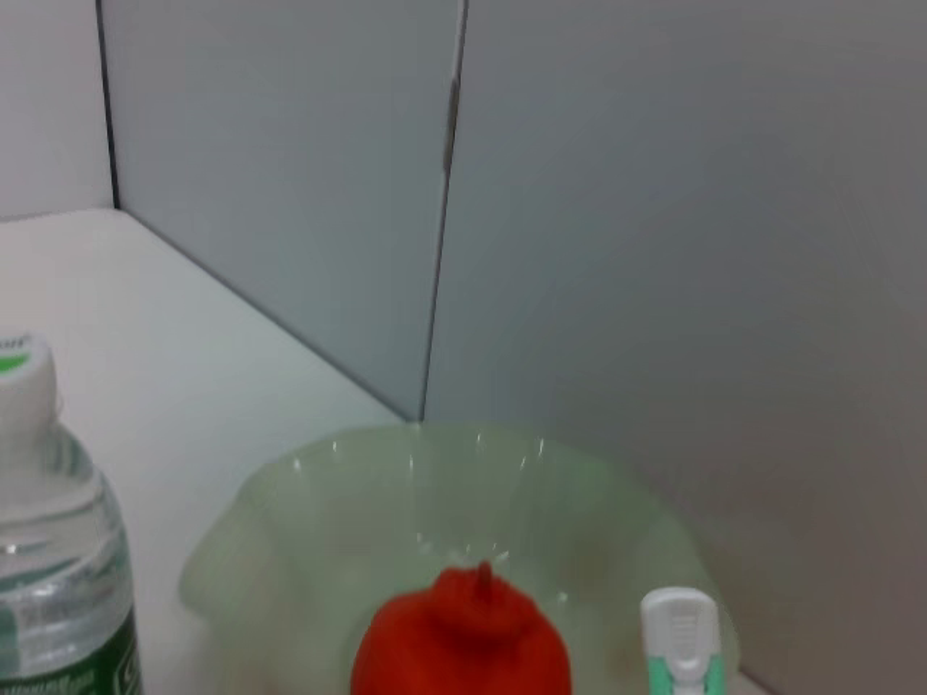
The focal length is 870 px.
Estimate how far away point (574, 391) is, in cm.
43.6
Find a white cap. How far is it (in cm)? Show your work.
Location: (26, 368)
Opposite edges: (28, 333), (28, 437)
Apparent span = 437 - 333 = 104 px
Real span ≈ 2.9 cm
Distance = focal length · real span / apparent span = 870 · 2.9 / 104 = 24.3 cm
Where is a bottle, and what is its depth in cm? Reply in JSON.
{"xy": [65, 575], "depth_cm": 26.7}
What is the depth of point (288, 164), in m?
0.561
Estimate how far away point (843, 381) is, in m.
0.334
